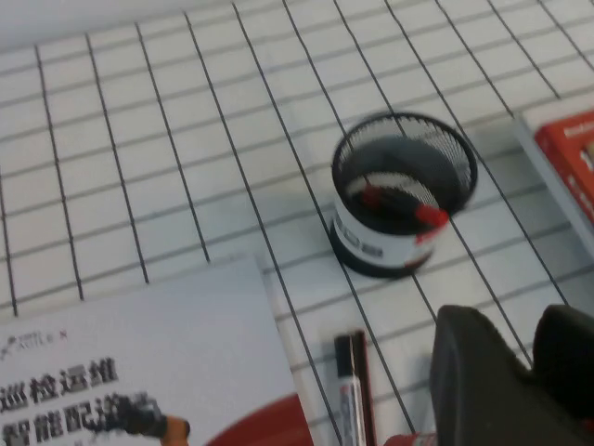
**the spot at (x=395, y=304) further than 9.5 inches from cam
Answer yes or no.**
yes

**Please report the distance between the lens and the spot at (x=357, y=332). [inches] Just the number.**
15

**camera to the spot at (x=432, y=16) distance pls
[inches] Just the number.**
22

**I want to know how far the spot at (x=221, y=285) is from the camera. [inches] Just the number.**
16

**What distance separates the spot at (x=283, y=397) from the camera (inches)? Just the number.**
15

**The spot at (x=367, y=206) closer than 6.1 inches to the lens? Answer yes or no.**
no

